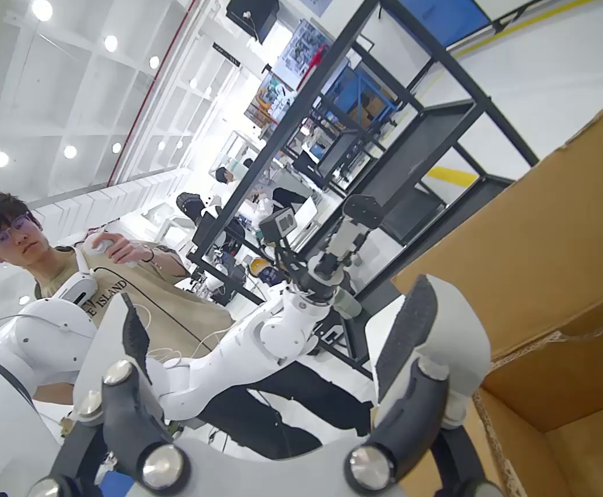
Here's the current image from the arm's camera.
- Along the viewing direction, how far away is the spot at pixel (14, 235)?
(a) 169 mm
(b) 721 mm
(c) 349 mm
- (b)
- How much distance separates the camera from the spot at pixel (579, 221)?
(a) 65 mm
(b) 98 mm
(c) 223 mm
(d) 148 mm
- (c)
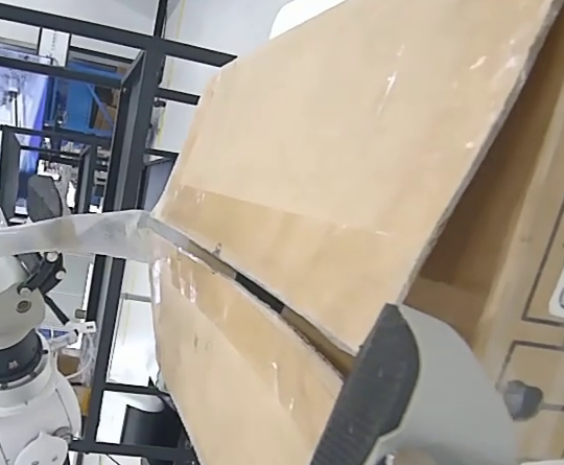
- Along the viewing direction, how far away is the spot at pixel (370, 9)?
(a) 92 mm
(b) 20 mm
(c) 43 mm
(d) 196 mm
- (d)
- How much distance separates the camera from the spot at pixel (288, 264)?
(a) 103 mm
(b) 176 mm
- (b)
